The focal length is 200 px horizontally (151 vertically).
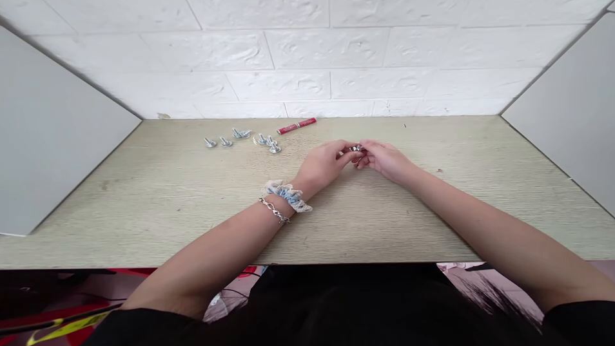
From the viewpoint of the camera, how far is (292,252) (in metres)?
0.272

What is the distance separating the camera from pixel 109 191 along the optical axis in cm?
40.0

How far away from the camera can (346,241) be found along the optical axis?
0.894ft

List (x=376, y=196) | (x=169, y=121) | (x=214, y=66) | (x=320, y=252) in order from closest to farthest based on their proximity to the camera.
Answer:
(x=320, y=252) < (x=376, y=196) < (x=214, y=66) < (x=169, y=121)

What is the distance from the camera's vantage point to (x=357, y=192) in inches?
12.93

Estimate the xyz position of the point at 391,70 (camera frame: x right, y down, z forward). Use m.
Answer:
(0.160, -0.255, 0.377)

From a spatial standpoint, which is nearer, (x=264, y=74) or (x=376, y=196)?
(x=376, y=196)

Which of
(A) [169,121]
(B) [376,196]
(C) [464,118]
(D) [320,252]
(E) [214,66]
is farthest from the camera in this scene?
(A) [169,121]

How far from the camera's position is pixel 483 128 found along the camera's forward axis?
41.9 cm

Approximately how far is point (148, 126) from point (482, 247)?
27.75 inches

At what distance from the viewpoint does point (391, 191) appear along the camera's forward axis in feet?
1.060

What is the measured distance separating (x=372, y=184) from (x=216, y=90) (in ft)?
1.338

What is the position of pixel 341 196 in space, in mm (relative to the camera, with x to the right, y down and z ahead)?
(55, 50, 326)

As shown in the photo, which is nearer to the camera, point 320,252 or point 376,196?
point 320,252

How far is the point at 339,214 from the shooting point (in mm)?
302

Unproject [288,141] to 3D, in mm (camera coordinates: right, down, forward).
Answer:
(-39, -85, 441)

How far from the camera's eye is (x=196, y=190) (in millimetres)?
372

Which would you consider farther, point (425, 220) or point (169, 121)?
point (169, 121)

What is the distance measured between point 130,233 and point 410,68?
23.21 inches

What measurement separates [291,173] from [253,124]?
0.217 m

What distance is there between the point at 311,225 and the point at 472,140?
39.7 cm

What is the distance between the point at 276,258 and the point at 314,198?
12.0 centimetres

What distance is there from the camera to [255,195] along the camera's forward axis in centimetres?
35.0
